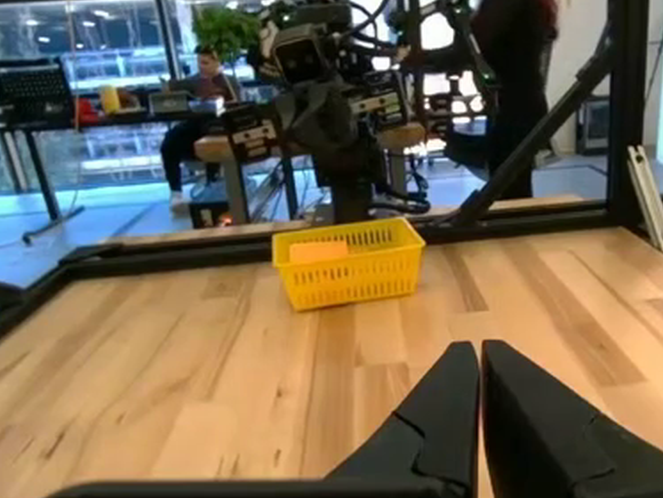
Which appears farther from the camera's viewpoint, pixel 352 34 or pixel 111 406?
pixel 352 34

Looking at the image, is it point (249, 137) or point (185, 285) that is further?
point (185, 285)

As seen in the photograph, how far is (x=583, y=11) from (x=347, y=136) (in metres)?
3.417

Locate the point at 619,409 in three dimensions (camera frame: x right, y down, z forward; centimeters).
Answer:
(19.8, 11.1, 36.8)

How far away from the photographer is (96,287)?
0.750 metres

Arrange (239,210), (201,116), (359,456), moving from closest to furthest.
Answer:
1. (359,456)
2. (239,210)
3. (201,116)

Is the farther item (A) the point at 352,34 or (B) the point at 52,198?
(B) the point at 52,198

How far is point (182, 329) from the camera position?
1.953 feet

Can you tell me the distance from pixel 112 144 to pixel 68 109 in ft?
1.825

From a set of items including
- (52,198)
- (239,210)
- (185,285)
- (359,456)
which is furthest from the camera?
(52,198)

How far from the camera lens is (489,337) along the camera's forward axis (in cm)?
49.4

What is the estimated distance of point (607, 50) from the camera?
667mm

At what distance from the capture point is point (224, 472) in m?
0.376

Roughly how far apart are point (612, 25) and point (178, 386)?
626 mm

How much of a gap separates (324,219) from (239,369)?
354 mm

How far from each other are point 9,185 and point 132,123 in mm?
1327

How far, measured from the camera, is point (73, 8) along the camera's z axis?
405.4cm

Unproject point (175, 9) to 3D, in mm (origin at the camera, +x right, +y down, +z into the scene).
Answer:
(-989, -1546, 3968)

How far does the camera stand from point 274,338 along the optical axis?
550mm

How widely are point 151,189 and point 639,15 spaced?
4238mm

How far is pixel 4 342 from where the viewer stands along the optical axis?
0.623 m

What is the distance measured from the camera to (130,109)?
12.675 feet

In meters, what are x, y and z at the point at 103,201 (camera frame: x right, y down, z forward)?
(-1.642, -0.341, 4.550)
